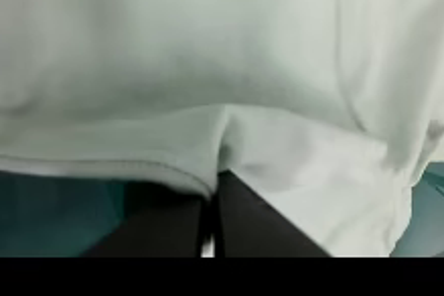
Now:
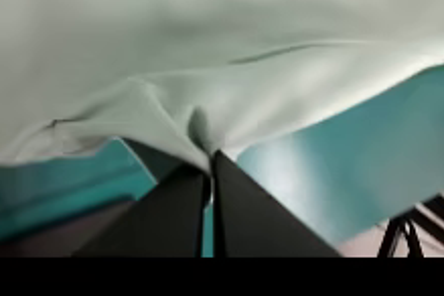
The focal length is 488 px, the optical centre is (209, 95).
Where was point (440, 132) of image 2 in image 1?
out of view
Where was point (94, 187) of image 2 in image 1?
out of view
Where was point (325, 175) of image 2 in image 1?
out of view
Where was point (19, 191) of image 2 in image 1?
out of view
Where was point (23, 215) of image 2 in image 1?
out of view
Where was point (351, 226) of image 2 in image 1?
out of view
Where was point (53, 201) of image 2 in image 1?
out of view
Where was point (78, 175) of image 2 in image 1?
out of view
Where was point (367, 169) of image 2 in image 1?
out of view
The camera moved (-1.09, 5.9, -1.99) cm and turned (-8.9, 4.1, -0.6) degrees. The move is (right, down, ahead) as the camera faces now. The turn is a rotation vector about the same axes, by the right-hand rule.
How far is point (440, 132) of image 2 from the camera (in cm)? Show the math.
Match in image 1: out of view, so can't triangulate
Depth ≈ 52.4 cm
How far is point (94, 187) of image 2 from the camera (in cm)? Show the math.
Match in image 1: out of view, so can't triangulate
Depth ≈ 31.2 cm
